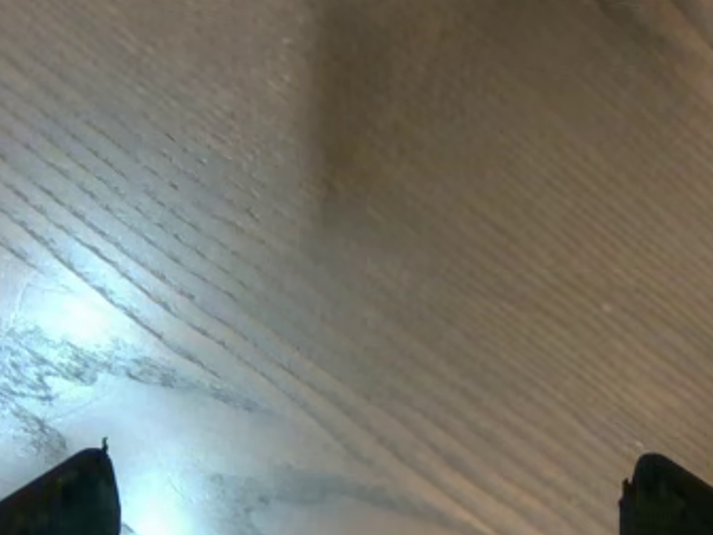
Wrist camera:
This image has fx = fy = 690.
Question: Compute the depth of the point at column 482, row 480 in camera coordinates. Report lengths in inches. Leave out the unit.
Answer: 10.4

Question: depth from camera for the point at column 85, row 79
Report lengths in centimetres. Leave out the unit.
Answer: 21.7

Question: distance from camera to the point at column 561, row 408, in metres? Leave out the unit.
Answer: 0.262

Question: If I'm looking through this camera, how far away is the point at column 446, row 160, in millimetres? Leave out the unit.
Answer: 237

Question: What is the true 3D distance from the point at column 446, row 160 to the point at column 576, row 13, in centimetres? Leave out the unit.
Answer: 6.7

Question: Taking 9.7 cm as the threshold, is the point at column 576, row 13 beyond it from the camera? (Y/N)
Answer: Y.

